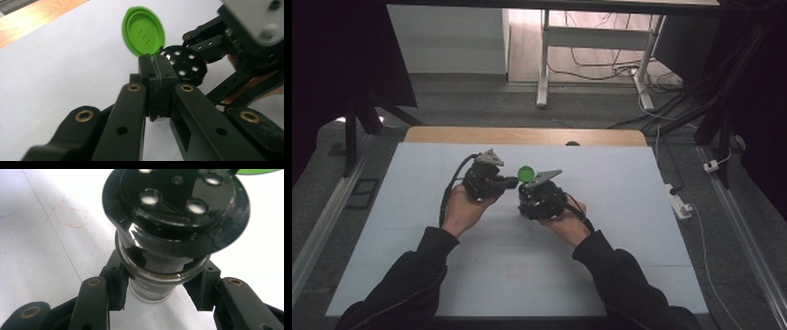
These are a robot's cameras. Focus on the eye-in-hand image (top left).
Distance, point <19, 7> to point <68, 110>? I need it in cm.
roughly 28.3 cm

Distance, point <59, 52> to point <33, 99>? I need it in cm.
roughly 8.1 cm

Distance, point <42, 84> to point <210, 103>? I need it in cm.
roughly 22.1 cm

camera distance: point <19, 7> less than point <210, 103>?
nope

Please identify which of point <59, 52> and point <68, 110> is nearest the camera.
point <68, 110>

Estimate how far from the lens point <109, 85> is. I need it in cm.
roughly 21.6 cm

